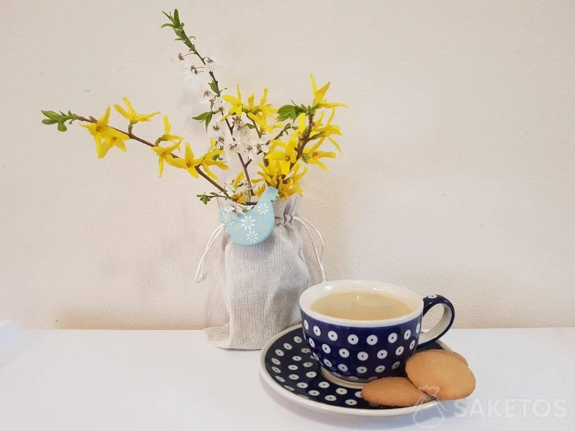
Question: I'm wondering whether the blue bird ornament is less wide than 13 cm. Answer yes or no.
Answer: Yes

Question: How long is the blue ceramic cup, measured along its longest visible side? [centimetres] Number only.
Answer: 11.4

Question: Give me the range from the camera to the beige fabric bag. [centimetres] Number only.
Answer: 48.6

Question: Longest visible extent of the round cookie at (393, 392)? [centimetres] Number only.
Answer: 5.1

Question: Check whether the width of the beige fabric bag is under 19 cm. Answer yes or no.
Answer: Yes

